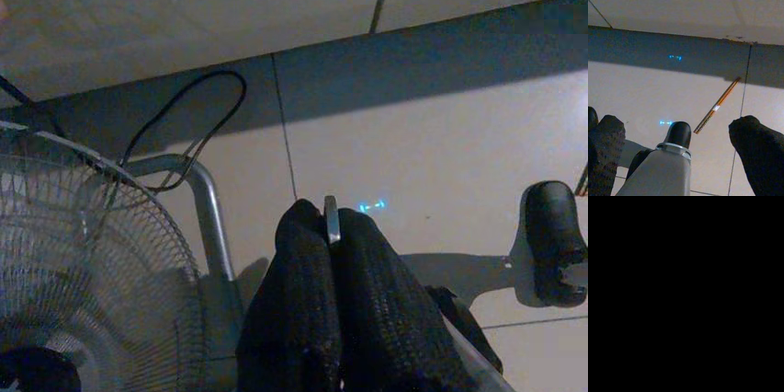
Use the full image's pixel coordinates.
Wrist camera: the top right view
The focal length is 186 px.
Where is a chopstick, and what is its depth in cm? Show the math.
Pixel: (717, 106)
Edge pixels: (695, 133), (739, 76)
Size in the image = sqrt((739 - 695)^2 + (133 - 76)^2) = 72 px
Real size: about 22.9 cm
Distance from the camera = focal length * real size / size in the image = 186 * 22.9 / 72 = 59.2 cm
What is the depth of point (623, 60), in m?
0.636
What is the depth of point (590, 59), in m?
0.649
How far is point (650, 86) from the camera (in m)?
0.626
